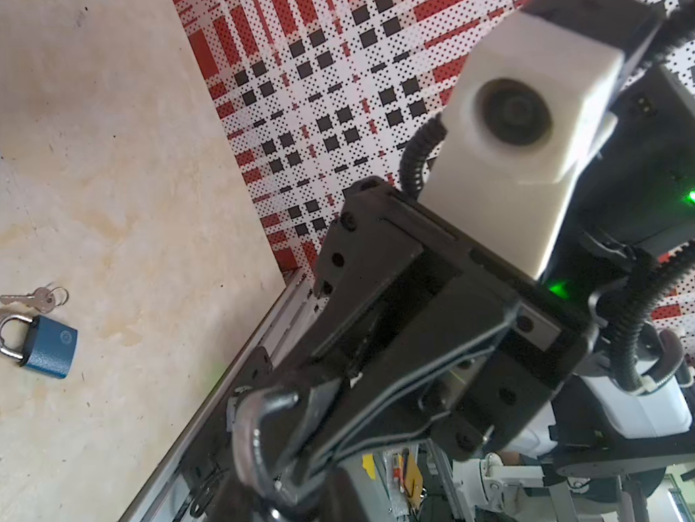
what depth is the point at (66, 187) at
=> 37.6 centimetres
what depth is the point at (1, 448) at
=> 28.8 centimetres
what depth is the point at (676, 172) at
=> 19.5 centimetres
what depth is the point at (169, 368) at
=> 45.2 centimetres
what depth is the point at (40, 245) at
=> 34.3 centimetres
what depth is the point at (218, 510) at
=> 7.8 centimetres
